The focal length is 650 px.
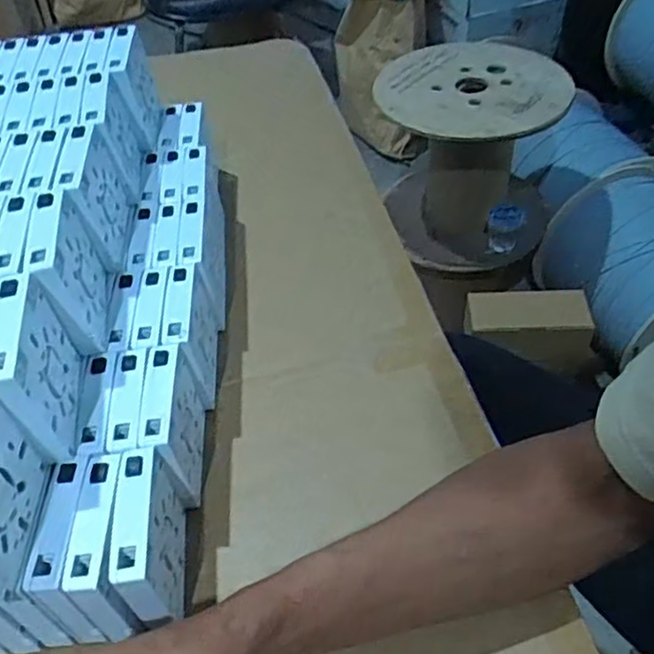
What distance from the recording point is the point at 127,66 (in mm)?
597

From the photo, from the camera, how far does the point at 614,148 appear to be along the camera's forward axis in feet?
4.71

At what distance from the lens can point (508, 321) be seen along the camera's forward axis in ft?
3.83

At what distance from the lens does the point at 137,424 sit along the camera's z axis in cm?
42.6

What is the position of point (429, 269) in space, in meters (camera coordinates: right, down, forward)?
(0.200, -0.113, 1.273)

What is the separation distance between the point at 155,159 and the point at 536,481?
0.46 meters

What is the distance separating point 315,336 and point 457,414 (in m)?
0.15

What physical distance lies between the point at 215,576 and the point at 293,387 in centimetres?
16.3

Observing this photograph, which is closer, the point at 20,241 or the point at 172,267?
the point at 20,241

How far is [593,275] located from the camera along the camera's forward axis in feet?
4.08

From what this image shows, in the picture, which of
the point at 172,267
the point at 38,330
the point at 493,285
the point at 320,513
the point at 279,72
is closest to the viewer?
the point at 38,330

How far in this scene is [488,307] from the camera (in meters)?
1.17

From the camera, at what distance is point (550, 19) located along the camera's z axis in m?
1.76

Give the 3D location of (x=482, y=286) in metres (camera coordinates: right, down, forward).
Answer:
(0.308, -0.079, 1.292)

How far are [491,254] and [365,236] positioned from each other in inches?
25.56

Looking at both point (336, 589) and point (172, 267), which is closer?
point (336, 589)

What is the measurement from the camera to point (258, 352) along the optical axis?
575mm

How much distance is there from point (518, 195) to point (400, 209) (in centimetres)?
25.3

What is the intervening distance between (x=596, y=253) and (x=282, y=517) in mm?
1000

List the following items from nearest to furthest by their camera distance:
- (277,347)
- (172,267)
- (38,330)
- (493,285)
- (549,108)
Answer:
(38,330)
(172,267)
(277,347)
(549,108)
(493,285)

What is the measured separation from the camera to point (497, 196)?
136.7cm

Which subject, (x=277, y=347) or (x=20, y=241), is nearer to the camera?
(x=20, y=241)

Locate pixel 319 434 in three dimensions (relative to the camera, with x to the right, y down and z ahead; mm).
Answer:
(-6, 83, 508)
